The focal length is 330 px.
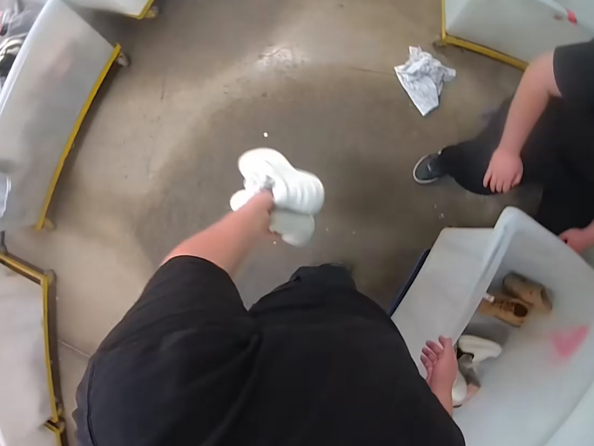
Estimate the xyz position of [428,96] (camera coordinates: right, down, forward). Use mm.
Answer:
(672, -621, 1485)

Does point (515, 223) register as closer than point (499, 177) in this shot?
Yes

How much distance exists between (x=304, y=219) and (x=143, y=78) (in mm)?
1438

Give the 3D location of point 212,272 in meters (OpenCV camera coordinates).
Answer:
(-0.111, 0.067, 0.427)

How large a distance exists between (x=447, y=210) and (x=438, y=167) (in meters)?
0.214

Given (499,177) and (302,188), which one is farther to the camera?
(499,177)

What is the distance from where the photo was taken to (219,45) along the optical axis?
1.637 meters

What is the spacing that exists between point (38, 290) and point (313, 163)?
76.36 inches

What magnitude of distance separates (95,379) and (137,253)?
1.664 meters

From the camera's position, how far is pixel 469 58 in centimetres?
143.3

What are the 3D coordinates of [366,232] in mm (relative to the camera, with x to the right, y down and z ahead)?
(334, 46, 1567)

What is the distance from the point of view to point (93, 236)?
5.558 feet

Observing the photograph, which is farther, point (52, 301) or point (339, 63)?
point (52, 301)

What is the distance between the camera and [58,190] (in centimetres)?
168.2

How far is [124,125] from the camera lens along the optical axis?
1.643m

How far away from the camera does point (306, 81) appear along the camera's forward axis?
1559 millimetres

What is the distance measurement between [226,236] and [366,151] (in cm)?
114.2

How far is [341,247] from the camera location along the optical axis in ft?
5.280

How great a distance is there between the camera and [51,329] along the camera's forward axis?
177.7 cm

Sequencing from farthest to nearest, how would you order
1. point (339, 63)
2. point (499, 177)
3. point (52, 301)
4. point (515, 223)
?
point (52, 301), point (339, 63), point (499, 177), point (515, 223)

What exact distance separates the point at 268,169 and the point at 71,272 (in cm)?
171.3

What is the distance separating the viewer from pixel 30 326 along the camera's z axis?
163.9cm

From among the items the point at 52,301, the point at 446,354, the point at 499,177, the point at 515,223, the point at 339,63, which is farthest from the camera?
the point at 52,301
